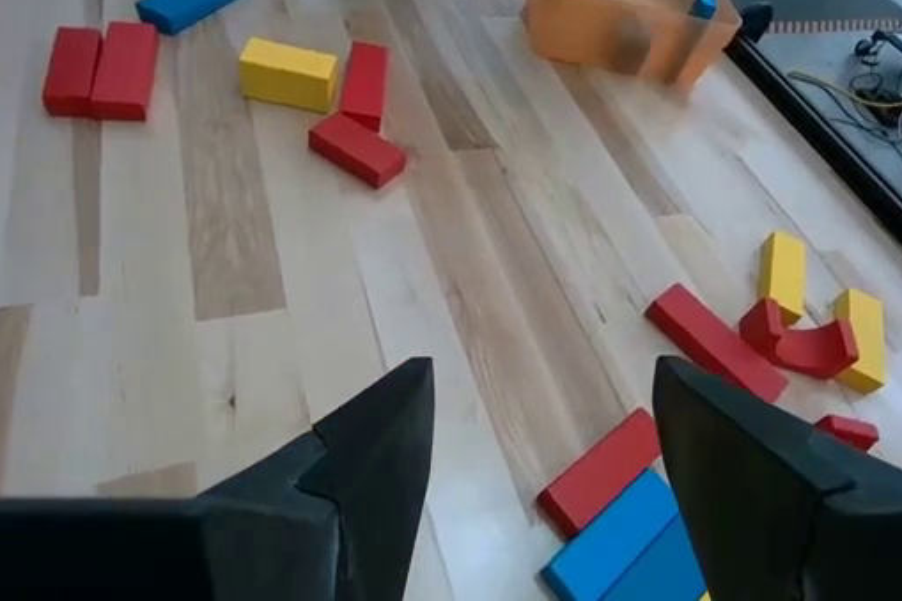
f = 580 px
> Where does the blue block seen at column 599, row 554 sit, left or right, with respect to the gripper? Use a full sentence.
The lateral correction needed for the blue block seen at column 599, row 554 is to the right.
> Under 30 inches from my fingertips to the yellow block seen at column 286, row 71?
Yes
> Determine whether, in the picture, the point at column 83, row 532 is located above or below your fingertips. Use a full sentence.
In the picture, the point at column 83, row 532 is below the fingertips.
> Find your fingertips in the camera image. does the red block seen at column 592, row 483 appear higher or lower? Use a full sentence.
The red block seen at column 592, row 483 is lower in the camera image.
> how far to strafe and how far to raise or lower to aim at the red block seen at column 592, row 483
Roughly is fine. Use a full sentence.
Relative to where the gripper currently aims, the red block seen at column 592, row 483 lies 2 inches to the right and 5 inches down.
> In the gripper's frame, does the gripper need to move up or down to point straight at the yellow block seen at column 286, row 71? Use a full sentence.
In the tool frame, the vertical direction toward the yellow block seen at column 286, row 71 is up.
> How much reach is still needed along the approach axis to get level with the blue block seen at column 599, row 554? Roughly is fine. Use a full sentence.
Looking down the gripper's axis, the fingertips are behind the blue block seen at column 599, row 554 by 4 inches.
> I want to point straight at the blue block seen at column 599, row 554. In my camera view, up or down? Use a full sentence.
In the wrist camera frame, the gripper points at the blue block seen at column 599, row 554 by going down.
